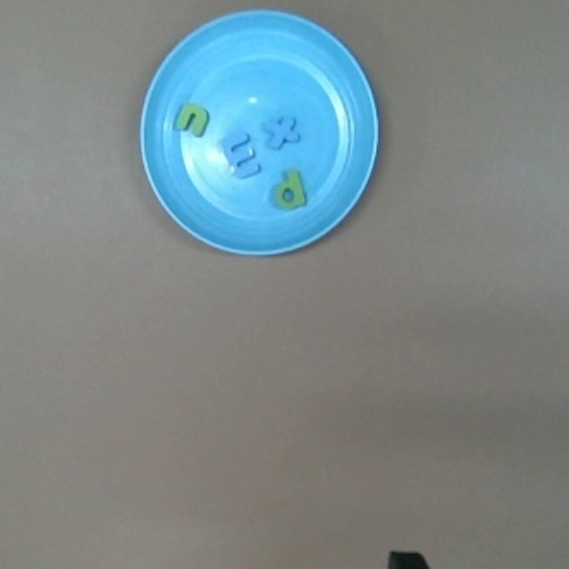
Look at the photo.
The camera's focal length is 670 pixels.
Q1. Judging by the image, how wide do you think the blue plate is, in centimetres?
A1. 20.0 centimetres.

